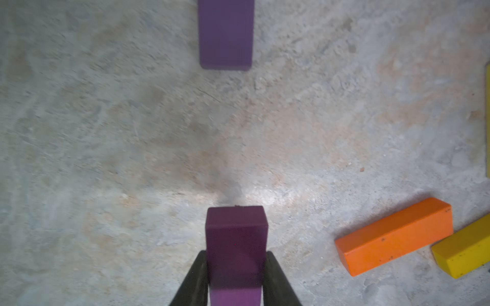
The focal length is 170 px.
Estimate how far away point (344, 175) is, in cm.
13.1
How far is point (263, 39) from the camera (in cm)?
10.2
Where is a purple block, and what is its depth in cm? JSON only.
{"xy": [237, 226], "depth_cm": 7.4}
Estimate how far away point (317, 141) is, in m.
0.12
